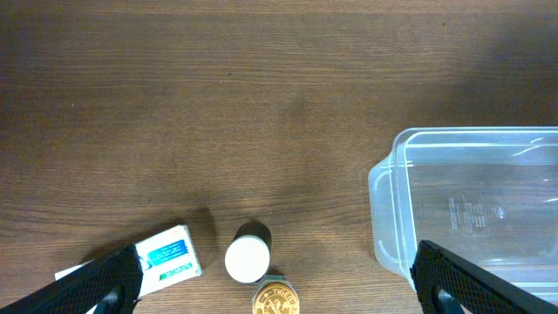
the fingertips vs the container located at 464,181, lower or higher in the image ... lower
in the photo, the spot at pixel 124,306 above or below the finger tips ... below
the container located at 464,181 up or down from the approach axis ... down
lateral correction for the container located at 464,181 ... right
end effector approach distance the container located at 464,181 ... 209 mm
